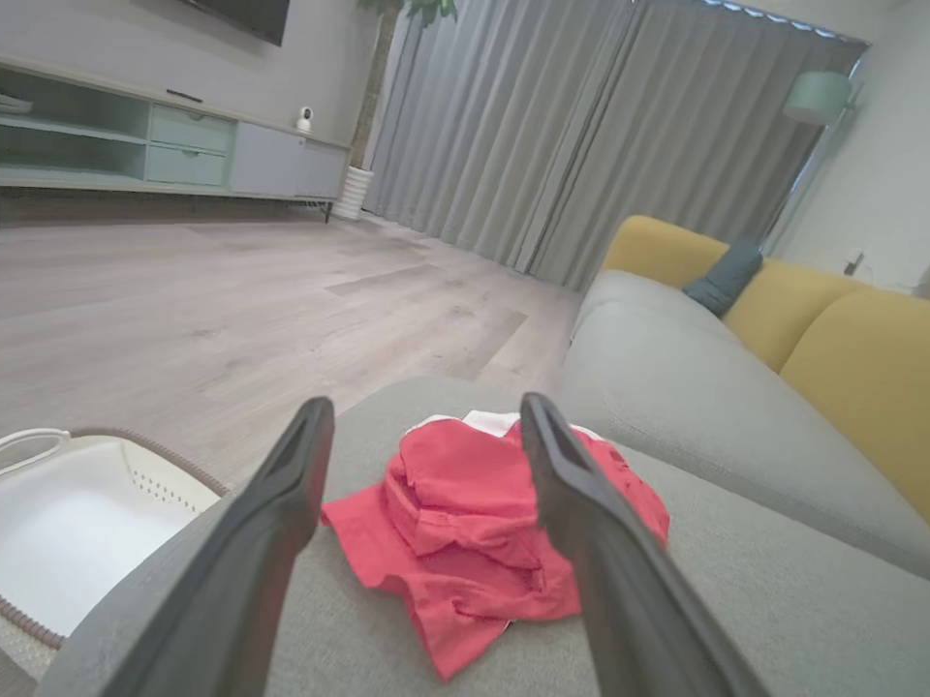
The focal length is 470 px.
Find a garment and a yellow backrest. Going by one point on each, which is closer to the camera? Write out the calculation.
Garment: pixel (446, 545), depth ≈ 27.5 cm
Yellow backrest: pixel (914, 371), depth ≈ 93.2 cm
Compare the depths: 27.5 < 93.2
Closer to the camera: garment
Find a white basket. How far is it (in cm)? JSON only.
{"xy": [46, 524], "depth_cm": 53.3}
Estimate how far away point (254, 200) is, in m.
3.067
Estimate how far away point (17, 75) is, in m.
1.423
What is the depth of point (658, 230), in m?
2.714
